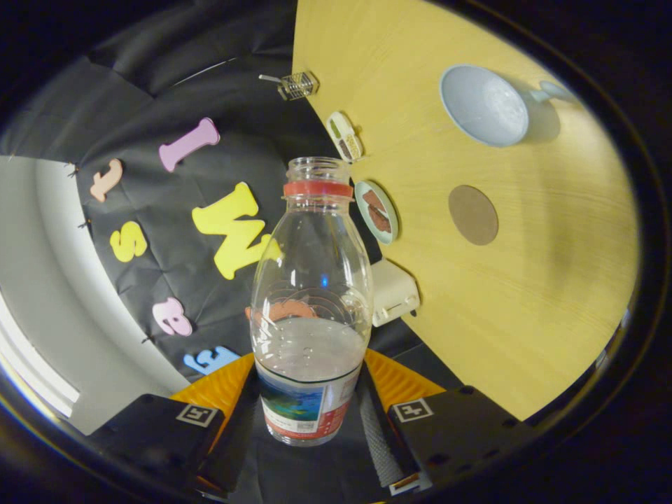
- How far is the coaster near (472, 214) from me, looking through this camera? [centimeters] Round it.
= 28
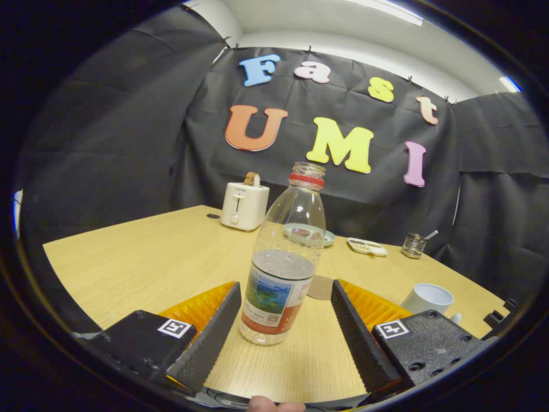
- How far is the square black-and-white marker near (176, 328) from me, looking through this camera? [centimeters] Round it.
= 6
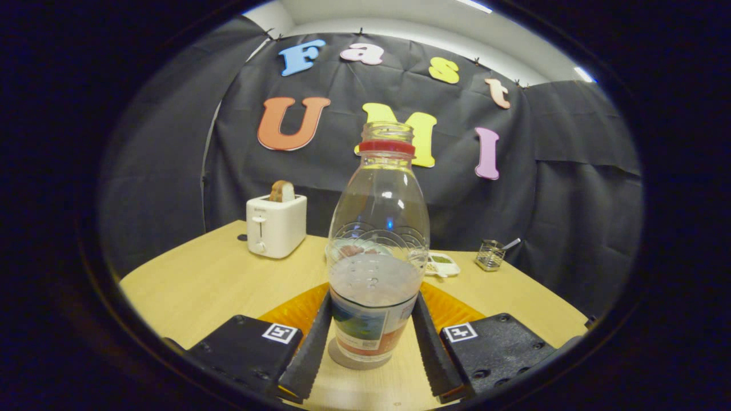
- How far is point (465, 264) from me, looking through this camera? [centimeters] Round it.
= 53
